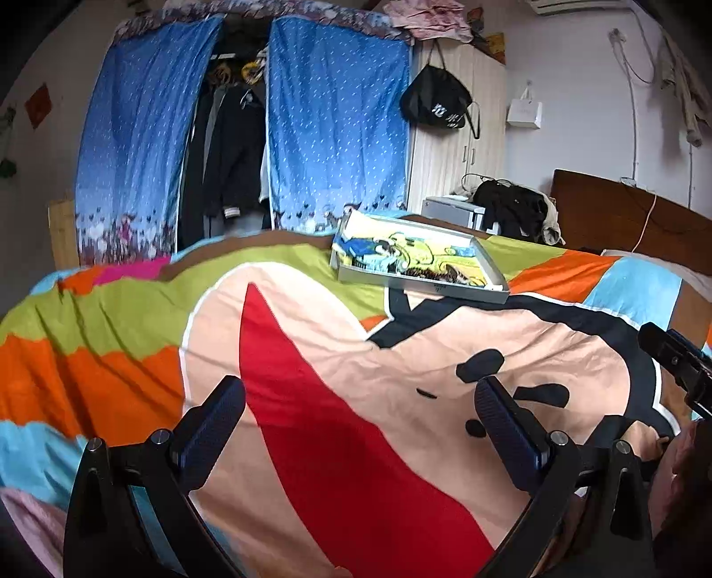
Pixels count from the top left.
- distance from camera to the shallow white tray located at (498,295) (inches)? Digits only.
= 19.1
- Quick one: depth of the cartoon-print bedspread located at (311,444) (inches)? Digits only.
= 8.7
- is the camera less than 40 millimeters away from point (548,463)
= no
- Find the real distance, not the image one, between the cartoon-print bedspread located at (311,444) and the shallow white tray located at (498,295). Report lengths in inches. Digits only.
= 17.2
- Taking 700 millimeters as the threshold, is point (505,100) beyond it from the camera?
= yes
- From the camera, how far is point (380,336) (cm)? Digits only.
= 41.8
